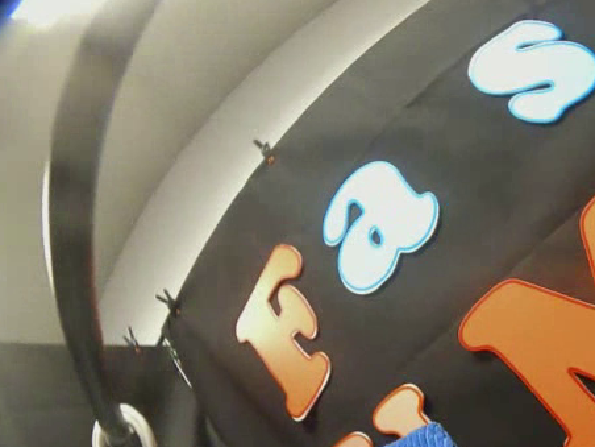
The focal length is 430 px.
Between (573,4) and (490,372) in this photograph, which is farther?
(573,4)

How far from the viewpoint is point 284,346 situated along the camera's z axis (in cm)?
81.6

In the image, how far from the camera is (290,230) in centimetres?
91.4

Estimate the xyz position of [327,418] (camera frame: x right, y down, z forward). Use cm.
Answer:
(2.8, 39.3, 70.5)

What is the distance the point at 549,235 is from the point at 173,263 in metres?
0.94

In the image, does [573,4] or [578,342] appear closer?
[578,342]

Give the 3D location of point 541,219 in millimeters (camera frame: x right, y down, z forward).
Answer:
(333, -15, 514)

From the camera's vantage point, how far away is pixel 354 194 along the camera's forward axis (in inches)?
32.05

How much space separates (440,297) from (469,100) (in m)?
0.40

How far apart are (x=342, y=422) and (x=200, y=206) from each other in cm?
76.3

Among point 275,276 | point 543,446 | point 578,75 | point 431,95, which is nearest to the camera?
point 543,446

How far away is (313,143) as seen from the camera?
3.179 feet

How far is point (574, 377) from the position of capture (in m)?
0.41

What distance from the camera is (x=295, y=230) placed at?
902mm

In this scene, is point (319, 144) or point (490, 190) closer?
point (490, 190)

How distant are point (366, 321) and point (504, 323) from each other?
253mm

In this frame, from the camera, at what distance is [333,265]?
79.2cm

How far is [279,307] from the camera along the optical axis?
2.822 ft

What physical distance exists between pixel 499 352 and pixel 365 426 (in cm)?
29.5

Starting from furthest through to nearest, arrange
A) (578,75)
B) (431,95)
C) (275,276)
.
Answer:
(275,276)
(431,95)
(578,75)

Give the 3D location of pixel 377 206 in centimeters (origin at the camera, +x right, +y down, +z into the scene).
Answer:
(14.4, -3.4, 76.2)

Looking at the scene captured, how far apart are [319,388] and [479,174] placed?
1.680 ft

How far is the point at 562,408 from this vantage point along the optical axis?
1.358ft
